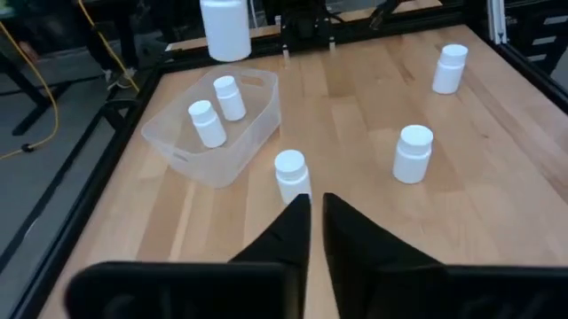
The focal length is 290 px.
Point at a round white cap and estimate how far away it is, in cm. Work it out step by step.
Position in the image: (454, 51)
Endpoints: (442, 51), (466, 58)
Span in pixels = √((466 - 442)² + (58 - 51)²) = 25 px
True span ≈ 3.7 cm
Depth = focal length × true span / span in pixels = 290 × 3.7 / 25 = 42.9 cm
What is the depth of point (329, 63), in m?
0.612
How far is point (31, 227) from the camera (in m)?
1.613
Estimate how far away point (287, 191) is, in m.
0.359
